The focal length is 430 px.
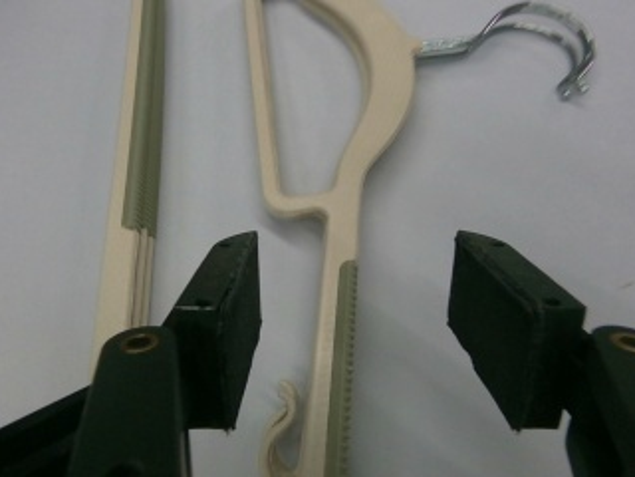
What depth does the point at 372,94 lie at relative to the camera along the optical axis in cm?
19.3

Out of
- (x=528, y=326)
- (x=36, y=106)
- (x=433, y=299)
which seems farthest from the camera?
(x=36, y=106)

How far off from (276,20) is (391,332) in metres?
0.177

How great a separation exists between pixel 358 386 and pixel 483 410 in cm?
3.9

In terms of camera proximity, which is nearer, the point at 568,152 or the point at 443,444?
the point at 443,444

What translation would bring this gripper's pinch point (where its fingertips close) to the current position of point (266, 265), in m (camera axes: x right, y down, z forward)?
(-0.028, 0.002, 0.049)

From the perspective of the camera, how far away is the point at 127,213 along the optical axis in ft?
0.577

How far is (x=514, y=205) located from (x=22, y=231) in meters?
0.198

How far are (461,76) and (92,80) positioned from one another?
183mm

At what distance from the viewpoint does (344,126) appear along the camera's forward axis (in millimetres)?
191

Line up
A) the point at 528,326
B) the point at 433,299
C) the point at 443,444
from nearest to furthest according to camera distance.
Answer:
the point at 528,326 < the point at 443,444 < the point at 433,299

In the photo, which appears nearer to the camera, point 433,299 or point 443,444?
point 443,444

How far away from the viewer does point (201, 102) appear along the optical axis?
8.05 inches

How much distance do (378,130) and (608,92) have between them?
0.106 m

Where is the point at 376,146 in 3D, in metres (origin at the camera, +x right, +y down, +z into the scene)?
(0.024, -0.038, 0.178)

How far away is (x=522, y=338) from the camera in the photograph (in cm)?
7.3

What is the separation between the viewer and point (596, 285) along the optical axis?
0.149 metres

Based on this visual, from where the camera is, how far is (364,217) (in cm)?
16.8

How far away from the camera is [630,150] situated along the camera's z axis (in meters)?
0.175

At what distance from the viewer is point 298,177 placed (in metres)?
0.179

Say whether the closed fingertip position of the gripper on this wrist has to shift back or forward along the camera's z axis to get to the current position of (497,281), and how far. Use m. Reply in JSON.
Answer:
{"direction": "back", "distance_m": 0.031}

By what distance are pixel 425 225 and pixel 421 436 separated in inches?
2.93

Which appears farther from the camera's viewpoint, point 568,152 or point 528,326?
point 568,152

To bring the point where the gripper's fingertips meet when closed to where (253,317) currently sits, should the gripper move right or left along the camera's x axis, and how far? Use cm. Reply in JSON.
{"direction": "left", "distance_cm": 2.4}

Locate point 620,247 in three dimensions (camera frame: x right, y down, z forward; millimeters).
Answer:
(110, 3, 155)

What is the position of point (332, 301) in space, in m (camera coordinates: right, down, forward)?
(0.005, 0.022, 0.149)

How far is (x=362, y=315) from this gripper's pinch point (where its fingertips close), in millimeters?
42
